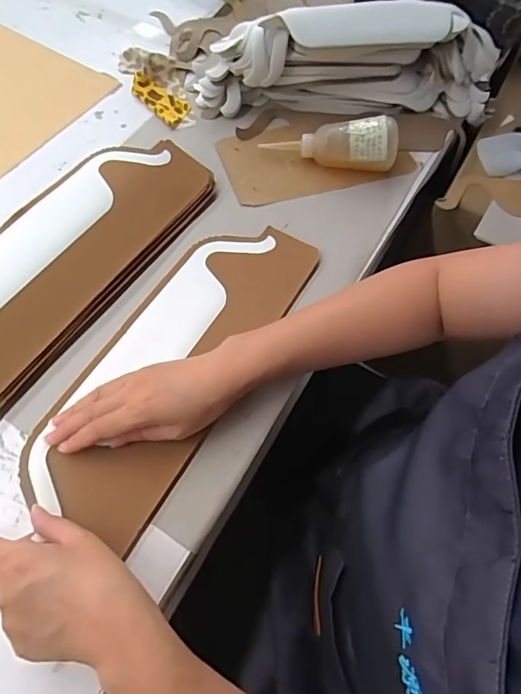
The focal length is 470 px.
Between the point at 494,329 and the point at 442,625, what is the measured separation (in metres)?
0.230

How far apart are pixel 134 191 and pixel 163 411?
0.916 feet

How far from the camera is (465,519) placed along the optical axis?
28.1cm

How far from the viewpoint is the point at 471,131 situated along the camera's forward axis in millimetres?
697

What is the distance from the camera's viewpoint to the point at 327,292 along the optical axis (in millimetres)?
530

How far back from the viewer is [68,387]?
44.7 cm

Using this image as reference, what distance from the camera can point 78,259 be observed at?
1.612 feet

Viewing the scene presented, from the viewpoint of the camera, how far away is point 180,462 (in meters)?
0.423

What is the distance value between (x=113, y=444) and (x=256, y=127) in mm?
455

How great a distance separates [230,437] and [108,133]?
1.468 feet

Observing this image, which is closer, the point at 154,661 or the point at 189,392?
the point at 154,661

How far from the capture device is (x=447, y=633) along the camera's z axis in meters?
0.252

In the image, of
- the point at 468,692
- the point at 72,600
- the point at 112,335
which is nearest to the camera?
the point at 468,692

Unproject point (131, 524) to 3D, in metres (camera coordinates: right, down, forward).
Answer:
(-0.112, 0.147, 0.406)

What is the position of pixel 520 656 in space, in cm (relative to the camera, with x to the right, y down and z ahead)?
(10.8, 12.8, 22.0)

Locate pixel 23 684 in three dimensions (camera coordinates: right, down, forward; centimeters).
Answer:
(-17.5, 24.2, 35.8)

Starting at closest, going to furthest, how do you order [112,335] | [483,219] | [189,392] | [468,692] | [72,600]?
[468,692] → [72,600] → [189,392] → [112,335] → [483,219]

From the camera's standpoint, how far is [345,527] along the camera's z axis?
48.3 cm

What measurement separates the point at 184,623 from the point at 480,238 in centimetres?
57.4

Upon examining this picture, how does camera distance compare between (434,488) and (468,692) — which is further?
(434,488)

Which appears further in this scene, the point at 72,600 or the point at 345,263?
the point at 345,263

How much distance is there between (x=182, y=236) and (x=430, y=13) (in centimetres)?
46.7

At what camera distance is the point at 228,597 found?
0.525m
